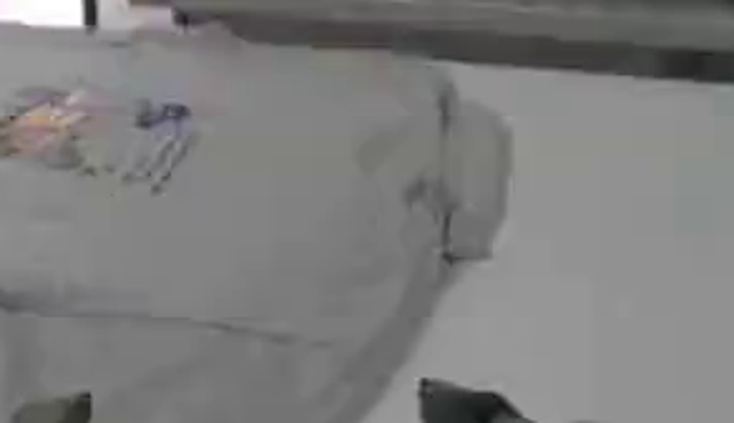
What is the distance between the camera and the spot at pixel (79,23), in inches?

75.0

What's the distance between the spot at pixel (637,117) and the shirt @ (106,180), in inches?

14.6

Distance of the spot at pixel (204,263) from the lens, in inches?

14.7

Roughly how far is the spot at pixel (172,64) from the spot at pixel (129,421) in the actual scene, in inches?

17.2

